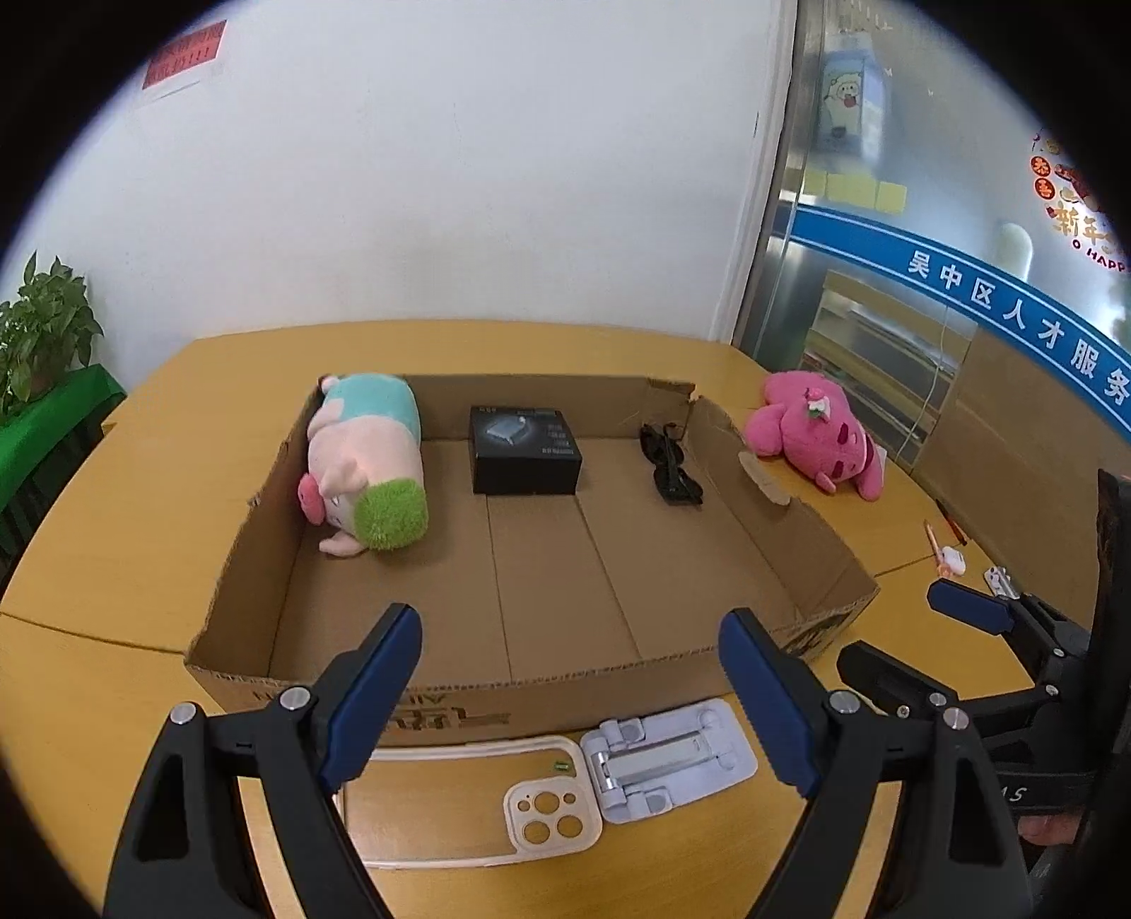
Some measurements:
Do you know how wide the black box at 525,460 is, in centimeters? 10.3 centimeters
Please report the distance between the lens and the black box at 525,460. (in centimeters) 39.1 centimeters
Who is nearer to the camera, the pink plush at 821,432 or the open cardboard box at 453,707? The open cardboard box
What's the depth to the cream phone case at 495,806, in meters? 0.195 meters
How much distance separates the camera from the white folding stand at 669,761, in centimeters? 21.3 centimeters
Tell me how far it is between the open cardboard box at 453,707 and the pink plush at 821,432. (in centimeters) 52.7 centimeters
